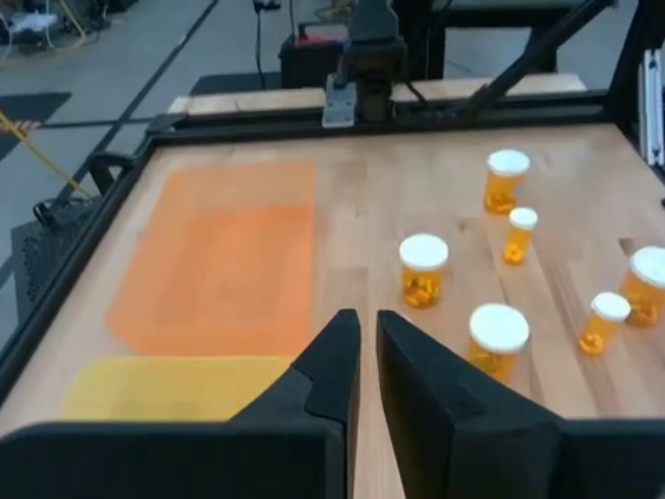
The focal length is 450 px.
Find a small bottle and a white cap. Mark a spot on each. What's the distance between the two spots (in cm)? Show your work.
Small bottle: at (608, 311), depth ~ 36.4 cm
White cap: at (498, 323), depth ~ 35.9 cm
Gap across the image ~ 9.4 cm
Depth gap = 36.4 - 35.9 = 0.5 cm
Distance = sqrt(gap across the image**2 + depth gap**2) = sqrt(9.4**2 + 0.5**2) = 9.4 cm
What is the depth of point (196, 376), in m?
0.376
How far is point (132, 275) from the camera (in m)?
0.526
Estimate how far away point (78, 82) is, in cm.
313.5
